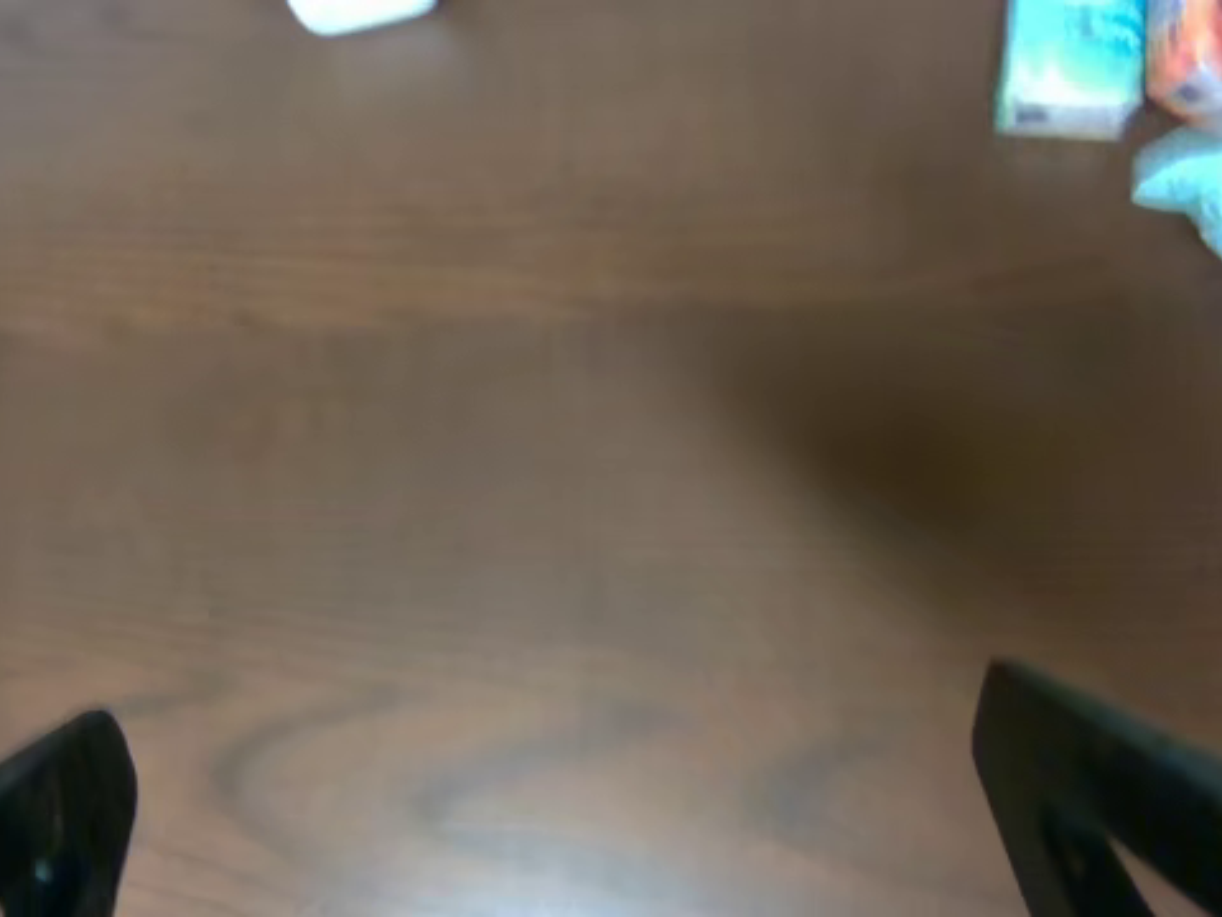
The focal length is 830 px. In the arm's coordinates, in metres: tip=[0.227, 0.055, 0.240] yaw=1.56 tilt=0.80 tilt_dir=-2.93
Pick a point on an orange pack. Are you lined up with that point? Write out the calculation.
Orange pack: pixel (1215, 77)
Spot straight below the gripper: (673, 756)
Gap right in the picture ≈ 0.233 m
Gap up in the picture ≈ 0.258 m
Picture right, in the arm's axes = (cos(yaw), sin(yaw)) = (cos(1.56), sin(1.56)) = (0.011, 1.000)
Picture up, in the arm's axes = (-sin(yaw), cos(yaw)) = (-1.000, 0.011)
Move = gap right · picture right + gap up · picture up = 0.233 · (0.011, 1.000) + 0.258 · (-1.000, 0.011) = (-0.255, 0.236) m
New position = tip + move = (0.227, 0.055) + (-0.255, 0.236) = (-0.028, 0.291) m
Length of the move = √((-0.255)² + 0.236²) = 0.347 m
Lined up (within 0.02 m)? 0.347 ≥ 0.02, so no
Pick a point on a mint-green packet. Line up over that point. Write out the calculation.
Mint-green packet: pixel (1075, 39)
Spot straight below the gripper: (673, 756)
Gap right in the picture ≈ 0.191 m
Gap up in the picture ≈ 0.291 m
Picture right, in the arm's axes = (cos(yaw), sin(yaw)) = (cos(1.56), sin(1.56)) = (0.011, 1.000)
Picture up, in the arm's axes = (-sin(yaw), cos(yaw)) = (-1.000, 0.011)
Move = gap right · picture right + gap up · picture up = 0.191 · (0.011, 1.000) + 0.291 · (-1.000, 0.011) = (-0.289, 0.194) m
New position = tip + move = (0.227, 0.055) + (-0.289, 0.194) = (-0.062, 0.249) m
Length of the move = √((-0.289)² + 0.194²) = 0.348 m
Lined up to begin with (within 0.02 m)? 0.348 ≥ 0.02, so no
